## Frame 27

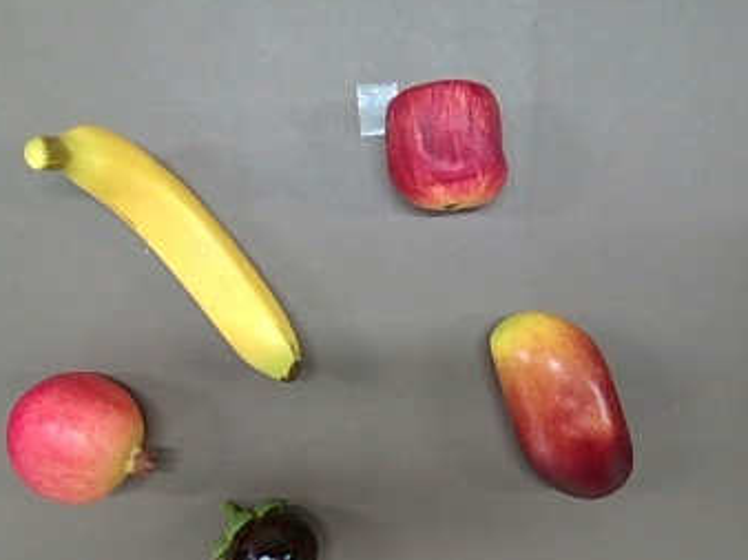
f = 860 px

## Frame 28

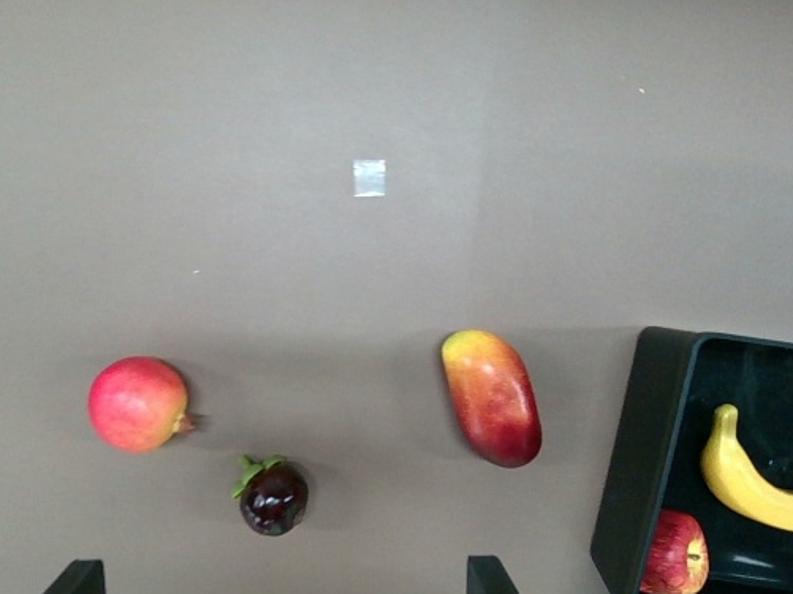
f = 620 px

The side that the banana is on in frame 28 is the right.
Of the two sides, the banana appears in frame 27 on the left.
